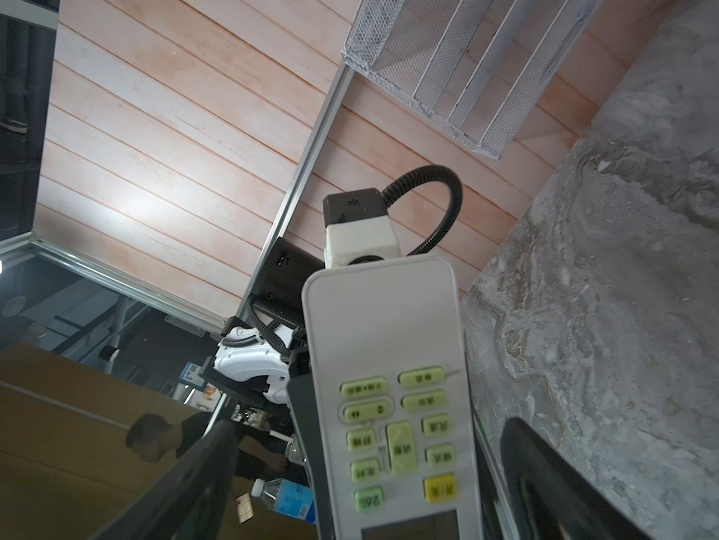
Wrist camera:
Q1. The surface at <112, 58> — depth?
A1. approx. 0.572m

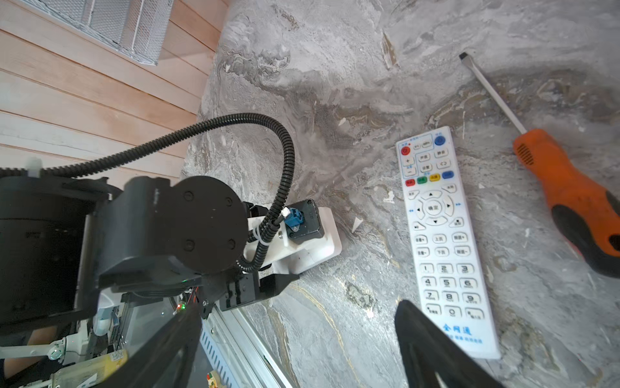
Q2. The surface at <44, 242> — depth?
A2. approx. 0.130m

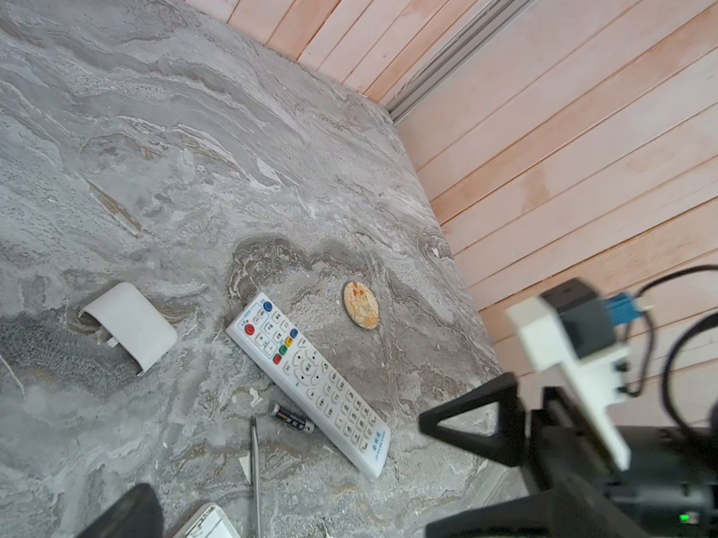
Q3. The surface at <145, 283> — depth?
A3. approx. 0.295m

